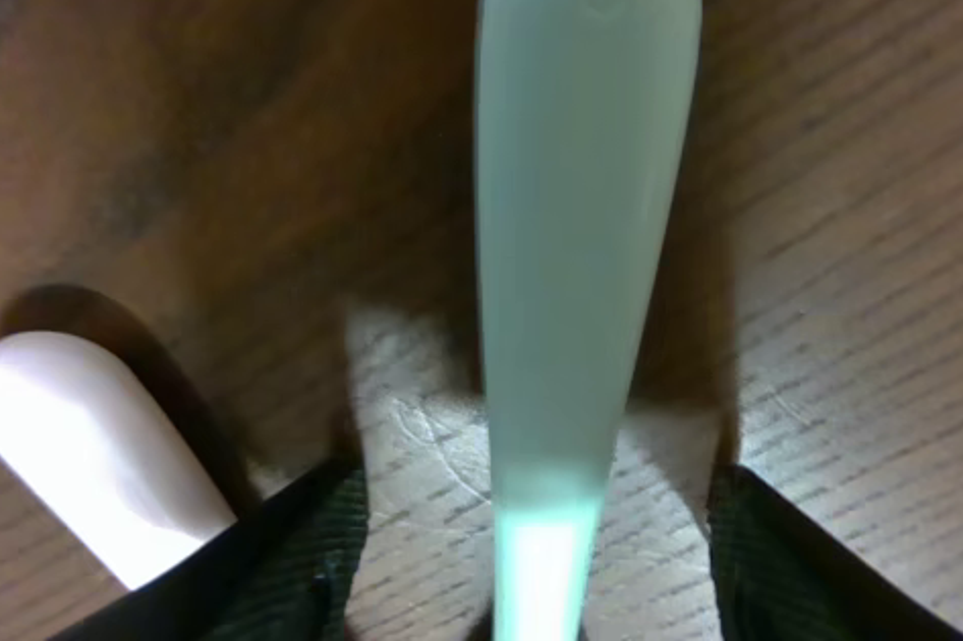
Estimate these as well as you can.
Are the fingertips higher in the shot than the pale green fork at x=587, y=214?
no
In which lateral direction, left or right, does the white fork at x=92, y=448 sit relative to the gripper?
left
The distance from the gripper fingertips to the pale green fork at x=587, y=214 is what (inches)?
around 1.8 inches
